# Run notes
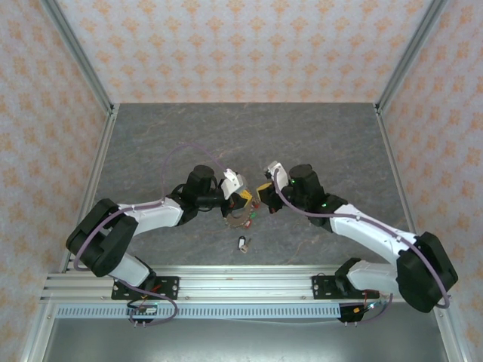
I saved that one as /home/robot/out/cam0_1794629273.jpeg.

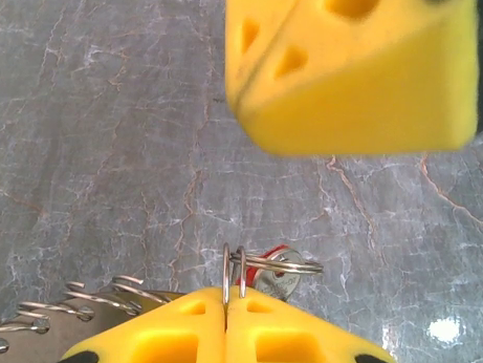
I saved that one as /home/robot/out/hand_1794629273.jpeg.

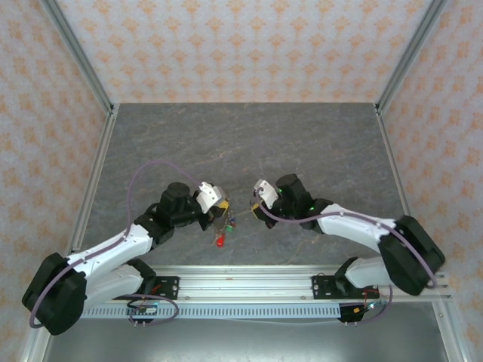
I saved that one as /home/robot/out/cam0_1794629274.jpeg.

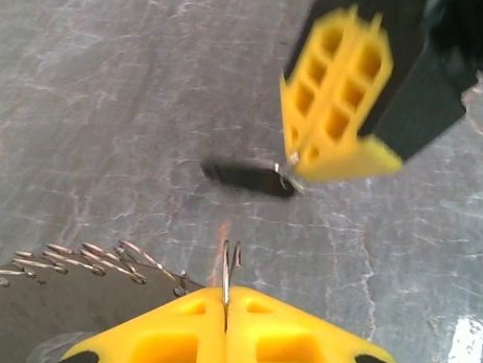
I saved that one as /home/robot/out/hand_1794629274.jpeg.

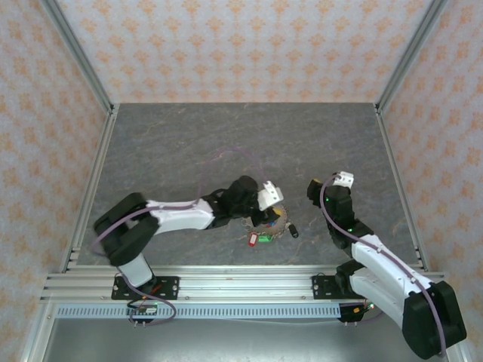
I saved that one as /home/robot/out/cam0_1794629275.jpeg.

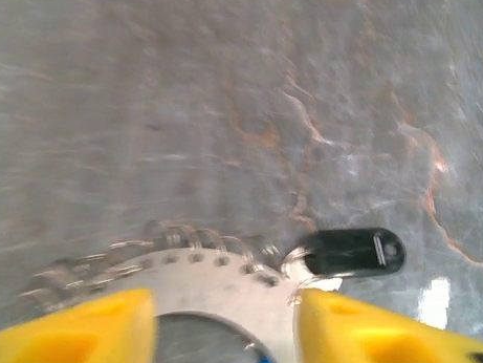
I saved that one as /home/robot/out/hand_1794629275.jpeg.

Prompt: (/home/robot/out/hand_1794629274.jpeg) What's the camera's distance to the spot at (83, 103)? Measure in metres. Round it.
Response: 0.30 meters, roughly.

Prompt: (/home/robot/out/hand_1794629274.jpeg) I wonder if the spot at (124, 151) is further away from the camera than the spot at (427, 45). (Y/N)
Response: Y

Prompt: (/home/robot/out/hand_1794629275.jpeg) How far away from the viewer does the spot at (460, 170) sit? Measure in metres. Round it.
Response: Close to 0.22 meters.

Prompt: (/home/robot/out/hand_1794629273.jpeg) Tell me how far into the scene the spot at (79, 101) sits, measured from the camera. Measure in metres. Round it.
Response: I'd say 0.27 meters.

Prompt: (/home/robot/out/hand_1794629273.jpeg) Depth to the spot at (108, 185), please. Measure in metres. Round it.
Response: Around 0.24 meters.

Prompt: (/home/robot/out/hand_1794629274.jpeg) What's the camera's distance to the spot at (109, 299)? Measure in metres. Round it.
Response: Depth: 0.11 meters.

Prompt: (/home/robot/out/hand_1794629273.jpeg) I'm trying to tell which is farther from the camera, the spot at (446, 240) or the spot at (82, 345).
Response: The spot at (446, 240) lies farther out.

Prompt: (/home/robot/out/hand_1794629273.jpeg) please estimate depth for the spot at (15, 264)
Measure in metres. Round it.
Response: 0.20 meters.

